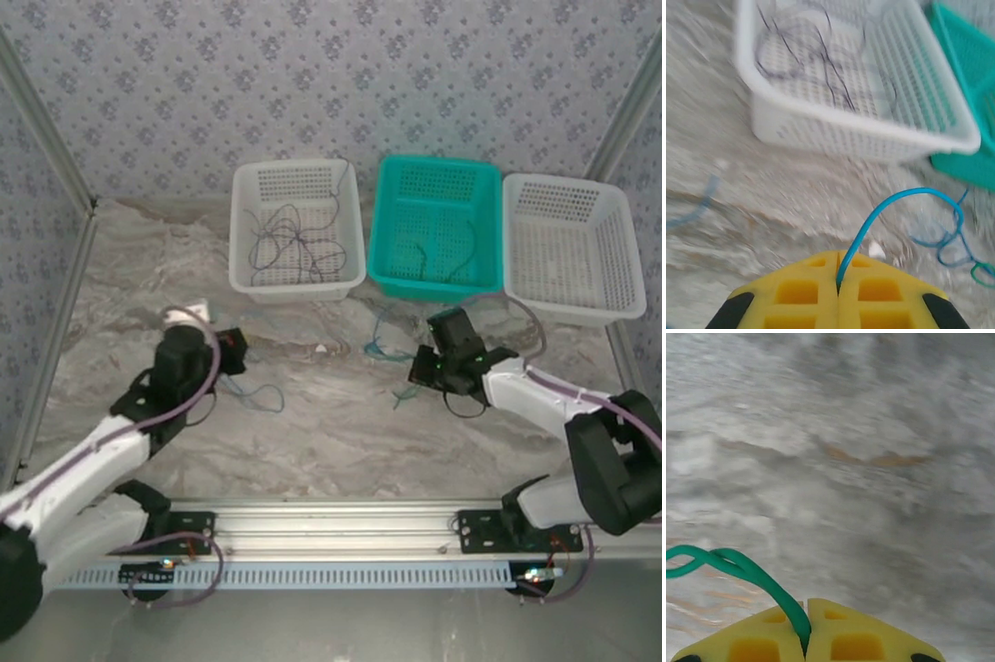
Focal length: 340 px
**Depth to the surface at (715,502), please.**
The surface at (715,502) sits 134 mm from the camera.

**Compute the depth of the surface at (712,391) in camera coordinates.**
The picture puts the surface at (712,391) at a depth of 132 mm.

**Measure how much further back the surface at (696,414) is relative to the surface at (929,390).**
In this image, the surface at (696,414) is behind the surface at (929,390) by roughly 25 mm.

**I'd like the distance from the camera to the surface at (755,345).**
The distance between the camera and the surface at (755,345) comes out to 125 mm.

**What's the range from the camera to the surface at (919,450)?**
The surface at (919,450) sits 111 mm from the camera.

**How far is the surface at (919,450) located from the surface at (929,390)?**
The 3D distance between the surface at (919,450) and the surface at (929,390) comes to 19 mm.

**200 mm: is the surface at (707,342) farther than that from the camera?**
no

